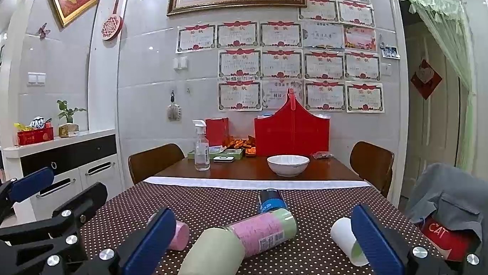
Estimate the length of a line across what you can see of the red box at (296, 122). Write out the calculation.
True size ~ 40.6 cm
Opposite edges: (254, 122), (329, 122)
Size in pixels = 329 - 254 = 75 px
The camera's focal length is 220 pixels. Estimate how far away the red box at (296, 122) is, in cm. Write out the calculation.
Depth = focal length * true size / size in pixels = 220 * 40.6 / 75 = 119.1 cm
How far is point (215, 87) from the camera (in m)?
1.350
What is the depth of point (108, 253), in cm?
6.2
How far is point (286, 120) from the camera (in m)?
1.157
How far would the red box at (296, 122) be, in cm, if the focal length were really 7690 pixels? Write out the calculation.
Depth = focal length * true size / size in pixels = 7690 * 40.6 / 75 = 4162.9 cm
